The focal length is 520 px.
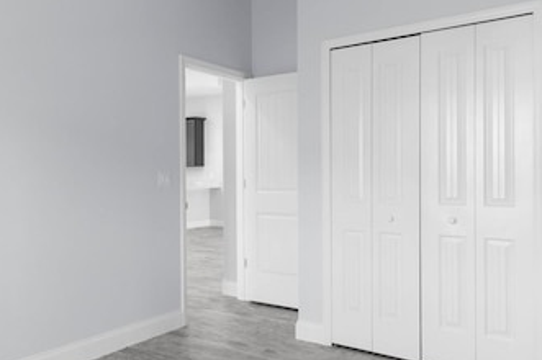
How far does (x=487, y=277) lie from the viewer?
3.23 meters

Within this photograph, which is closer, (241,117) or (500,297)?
(500,297)

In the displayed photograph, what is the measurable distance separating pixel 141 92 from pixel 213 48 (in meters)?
1.01

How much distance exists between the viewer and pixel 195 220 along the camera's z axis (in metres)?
11.5

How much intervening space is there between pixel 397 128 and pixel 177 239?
195 centimetres

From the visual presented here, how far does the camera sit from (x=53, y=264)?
3.21 metres

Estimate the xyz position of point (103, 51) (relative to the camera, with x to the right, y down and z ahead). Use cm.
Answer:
(-118, -90, 354)

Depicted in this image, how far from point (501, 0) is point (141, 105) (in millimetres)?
2487

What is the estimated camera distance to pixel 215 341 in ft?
12.7

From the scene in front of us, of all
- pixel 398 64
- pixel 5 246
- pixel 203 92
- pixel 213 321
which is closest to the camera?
pixel 5 246

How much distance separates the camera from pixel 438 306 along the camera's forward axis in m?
3.40

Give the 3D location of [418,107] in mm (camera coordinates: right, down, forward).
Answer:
(945, -474, 3437)

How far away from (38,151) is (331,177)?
6.61ft

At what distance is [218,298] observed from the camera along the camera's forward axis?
517cm

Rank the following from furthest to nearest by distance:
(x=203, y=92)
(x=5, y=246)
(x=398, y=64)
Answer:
(x=203, y=92) → (x=398, y=64) → (x=5, y=246)

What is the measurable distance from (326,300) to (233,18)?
2.71 metres

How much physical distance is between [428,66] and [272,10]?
206 cm

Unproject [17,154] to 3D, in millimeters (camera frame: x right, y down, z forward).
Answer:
(-1527, -153, 2988)

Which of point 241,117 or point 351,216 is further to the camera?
point 241,117

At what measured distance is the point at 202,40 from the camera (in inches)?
175

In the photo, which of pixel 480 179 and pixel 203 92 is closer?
pixel 480 179

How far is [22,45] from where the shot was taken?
301 cm

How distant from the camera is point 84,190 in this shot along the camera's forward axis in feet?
11.2
